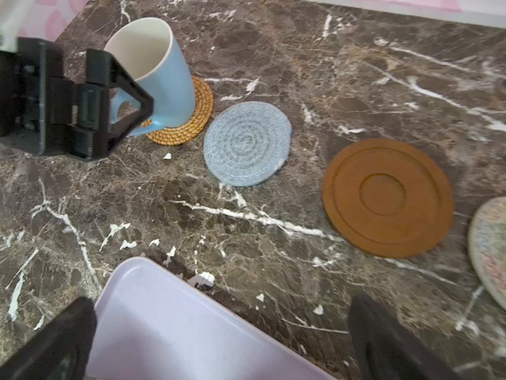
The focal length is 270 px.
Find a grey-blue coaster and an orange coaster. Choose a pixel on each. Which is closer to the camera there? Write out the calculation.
Grey-blue coaster: pixel (247, 141), depth ≈ 32.2 cm
Orange coaster: pixel (388, 199), depth ≈ 25.5 cm
Compare the depths: 25.5 < 32.2
Closer to the camera: orange coaster
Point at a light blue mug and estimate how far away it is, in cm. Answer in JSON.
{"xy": [143, 46], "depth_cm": 31.6}
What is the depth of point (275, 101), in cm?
34.2
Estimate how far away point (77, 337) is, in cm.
8.4
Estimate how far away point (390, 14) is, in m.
0.35
